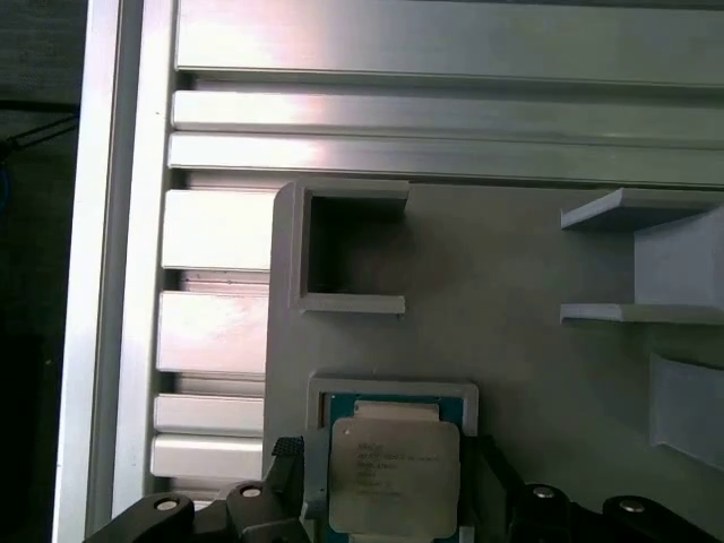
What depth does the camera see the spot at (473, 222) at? 167 mm
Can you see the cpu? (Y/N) Y
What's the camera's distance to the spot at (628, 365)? 163 mm
